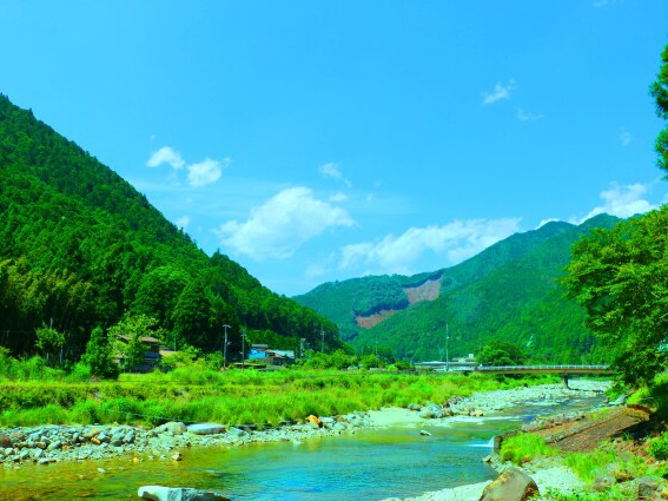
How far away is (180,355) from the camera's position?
6813 cm

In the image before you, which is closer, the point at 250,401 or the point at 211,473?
the point at 211,473

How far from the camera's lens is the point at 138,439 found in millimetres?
24063

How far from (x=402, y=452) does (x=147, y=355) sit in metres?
54.1

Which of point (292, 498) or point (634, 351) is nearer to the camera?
point (292, 498)

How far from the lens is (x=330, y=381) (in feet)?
194

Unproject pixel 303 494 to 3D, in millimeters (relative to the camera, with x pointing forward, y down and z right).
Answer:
(16847, 7120, -897)

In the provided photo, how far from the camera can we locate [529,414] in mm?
45495

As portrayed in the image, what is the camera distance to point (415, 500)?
1488 cm

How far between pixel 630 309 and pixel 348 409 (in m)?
26.2

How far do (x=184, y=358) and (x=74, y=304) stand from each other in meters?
14.8

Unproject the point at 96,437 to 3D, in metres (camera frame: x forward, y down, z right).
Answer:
(23.24, 7.59, -9.65)

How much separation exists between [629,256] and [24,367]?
34803 mm

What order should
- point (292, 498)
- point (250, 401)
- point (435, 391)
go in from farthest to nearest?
point (435, 391) > point (250, 401) > point (292, 498)

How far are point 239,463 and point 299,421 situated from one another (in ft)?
40.9

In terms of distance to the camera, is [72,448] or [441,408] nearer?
[72,448]

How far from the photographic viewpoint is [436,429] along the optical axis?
34.6m

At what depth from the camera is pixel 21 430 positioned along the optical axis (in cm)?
2274

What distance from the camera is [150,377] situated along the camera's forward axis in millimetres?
47398

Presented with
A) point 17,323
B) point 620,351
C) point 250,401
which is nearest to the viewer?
point 620,351

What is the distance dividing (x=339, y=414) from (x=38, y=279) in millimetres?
32713

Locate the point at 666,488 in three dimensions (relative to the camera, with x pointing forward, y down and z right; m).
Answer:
(10.81, 4.41, 6.16)

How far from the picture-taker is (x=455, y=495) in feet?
48.4
